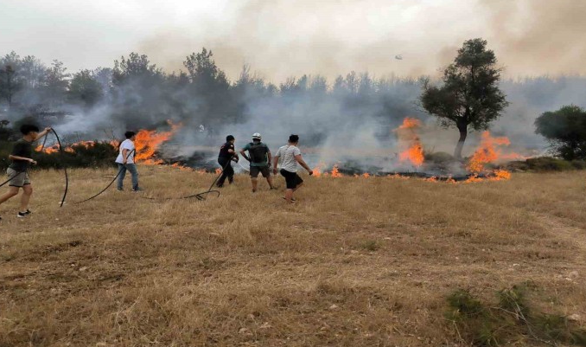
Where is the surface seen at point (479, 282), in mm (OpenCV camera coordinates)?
(2292, 1339, 4380)

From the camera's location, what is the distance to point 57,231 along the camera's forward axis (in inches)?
241

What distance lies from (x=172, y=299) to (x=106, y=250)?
2.10 meters

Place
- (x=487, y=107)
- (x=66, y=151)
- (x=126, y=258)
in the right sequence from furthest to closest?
(x=487, y=107) → (x=66, y=151) → (x=126, y=258)

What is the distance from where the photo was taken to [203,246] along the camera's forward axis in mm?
5525

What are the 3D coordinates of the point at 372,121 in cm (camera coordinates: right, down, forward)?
(676, -437, 3032)

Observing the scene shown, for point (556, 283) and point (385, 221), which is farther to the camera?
point (385, 221)

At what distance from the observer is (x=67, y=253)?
16.7 ft

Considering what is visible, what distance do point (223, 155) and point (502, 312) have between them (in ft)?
27.6

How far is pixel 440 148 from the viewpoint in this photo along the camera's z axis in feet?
101

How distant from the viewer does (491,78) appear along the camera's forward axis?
23339 millimetres

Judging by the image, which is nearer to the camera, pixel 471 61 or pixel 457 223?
pixel 457 223

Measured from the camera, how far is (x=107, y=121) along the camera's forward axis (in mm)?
28781

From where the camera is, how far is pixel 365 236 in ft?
20.3

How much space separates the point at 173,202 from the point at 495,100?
22.3m

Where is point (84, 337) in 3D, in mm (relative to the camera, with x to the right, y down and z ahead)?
(-1785, 1399, 3141)

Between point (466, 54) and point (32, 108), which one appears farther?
point (32, 108)

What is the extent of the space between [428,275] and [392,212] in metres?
3.48

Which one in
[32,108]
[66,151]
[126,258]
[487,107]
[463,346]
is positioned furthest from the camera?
[32,108]

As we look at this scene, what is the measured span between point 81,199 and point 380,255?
734 cm

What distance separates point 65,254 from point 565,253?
747cm

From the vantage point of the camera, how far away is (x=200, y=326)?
3.26 m

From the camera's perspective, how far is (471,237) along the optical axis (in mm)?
6260
